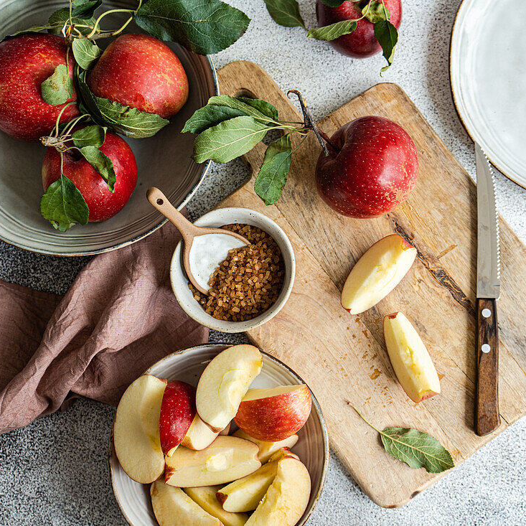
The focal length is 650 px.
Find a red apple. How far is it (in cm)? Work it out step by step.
Location: (25, 85)
Edges: (19, 138), (32, 33)
Apparent size = √((32 - 19)² + (138 - 33)²) = 106 px
True size ≈ 7.0 cm
Depth = focal length · true size / apparent size = 650 · 7.0 / 106 = 42.9 cm
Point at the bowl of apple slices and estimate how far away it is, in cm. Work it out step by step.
Location: (217, 441)
Edges: (112, 446), (326, 437)
Apparent size = √((326 - 112)² + (446 - 437)²) = 214 px
True size ≈ 15.6 cm
Depth = focal length · true size / apparent size = 650 · 15.6 / 214 = 47.4 cm
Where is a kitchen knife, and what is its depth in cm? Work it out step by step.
Location: (486, 301)
Edges: (477, 144), (486, 433)
Apparent size = √((486 - 477)² + (433 - 144)²) = 289 px
True size ≈ 22.4 cm
Depth = focal length · true size / apparent size = 650 · 22.4 / 289 = 50.4 cm
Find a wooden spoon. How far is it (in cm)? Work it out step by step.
Location: (204, 244)
Edges: (151, 188), (217, 265)
Apparent size = √((217 - 151)² + (265 - 188)²) = 101 px
True size ≈ 7.8 cm
Depth = focal length · true size / apparent size = 650 · 7.8 / 101 = 50.2 cm
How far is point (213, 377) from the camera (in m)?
0.467
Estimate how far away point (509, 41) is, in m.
0.535
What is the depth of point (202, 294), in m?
0.501
